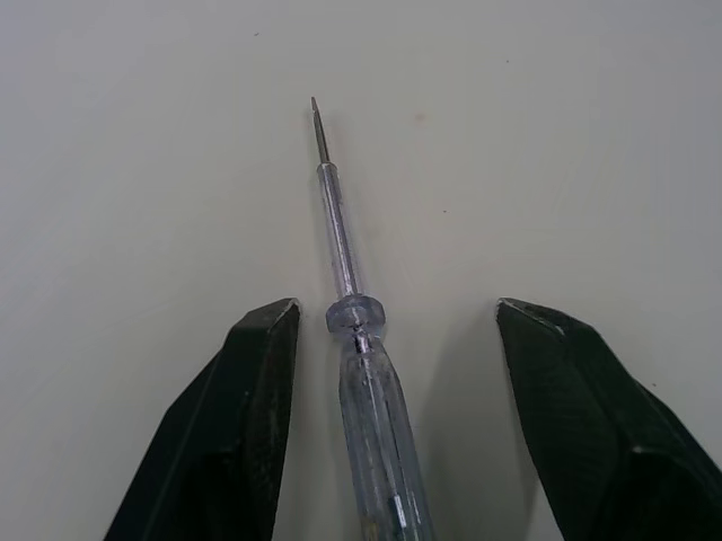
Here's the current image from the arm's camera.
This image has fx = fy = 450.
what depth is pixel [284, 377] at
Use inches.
Roughly 3.5 in
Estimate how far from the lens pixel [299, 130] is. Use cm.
Roughly 12.6 cm
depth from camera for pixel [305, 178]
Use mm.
Roughly 119 mm
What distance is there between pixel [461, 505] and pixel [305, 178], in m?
Roughly 0.085 m
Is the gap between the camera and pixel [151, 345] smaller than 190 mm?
Yes
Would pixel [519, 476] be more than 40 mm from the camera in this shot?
Yes
